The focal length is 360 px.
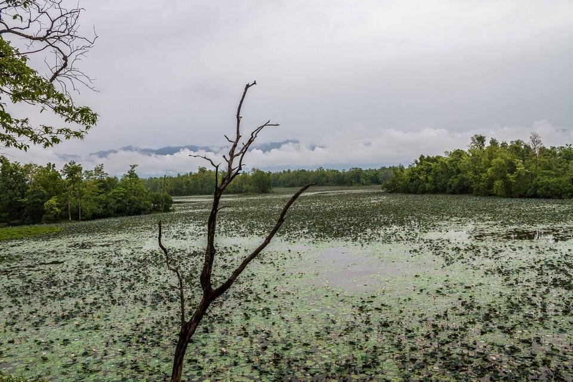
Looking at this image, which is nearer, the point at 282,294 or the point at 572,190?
the point at 282,294

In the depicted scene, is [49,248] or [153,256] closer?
[153,256]

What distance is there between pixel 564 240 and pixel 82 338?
983 inches

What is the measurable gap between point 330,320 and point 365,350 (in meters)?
2.15

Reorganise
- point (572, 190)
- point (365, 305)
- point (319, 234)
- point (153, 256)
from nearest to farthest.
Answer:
point (365, 305), point (153, 256), point (319, 234), point (572, 190)

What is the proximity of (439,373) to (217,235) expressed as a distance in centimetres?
2583

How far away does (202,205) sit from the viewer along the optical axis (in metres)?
77.9

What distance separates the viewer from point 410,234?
26.3m

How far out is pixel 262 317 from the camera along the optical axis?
37.8ft

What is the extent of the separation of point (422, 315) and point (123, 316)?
9.83m

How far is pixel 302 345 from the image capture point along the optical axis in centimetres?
930

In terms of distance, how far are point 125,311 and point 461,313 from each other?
1119 centimetres

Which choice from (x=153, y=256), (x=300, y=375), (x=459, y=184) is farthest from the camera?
(x=459, y=184)

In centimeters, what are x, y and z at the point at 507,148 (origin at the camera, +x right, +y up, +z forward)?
(4499, 856, 7269)

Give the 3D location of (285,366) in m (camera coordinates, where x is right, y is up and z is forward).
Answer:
(-0.02, -4.09, 8.34)

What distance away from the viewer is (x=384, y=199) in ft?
228

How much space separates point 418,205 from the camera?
53.2 m

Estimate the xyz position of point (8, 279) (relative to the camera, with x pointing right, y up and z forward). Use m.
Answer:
(-14.37, -4.54, 18.44)

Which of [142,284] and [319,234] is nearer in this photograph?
[142,284]

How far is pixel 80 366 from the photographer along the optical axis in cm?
874

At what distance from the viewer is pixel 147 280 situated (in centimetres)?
1709

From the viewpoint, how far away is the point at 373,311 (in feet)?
37.7

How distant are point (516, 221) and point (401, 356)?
27751 mm
